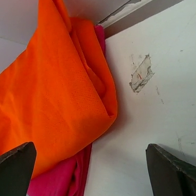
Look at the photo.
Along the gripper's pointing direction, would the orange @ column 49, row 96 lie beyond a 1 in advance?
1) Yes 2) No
1
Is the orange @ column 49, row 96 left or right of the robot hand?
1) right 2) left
2
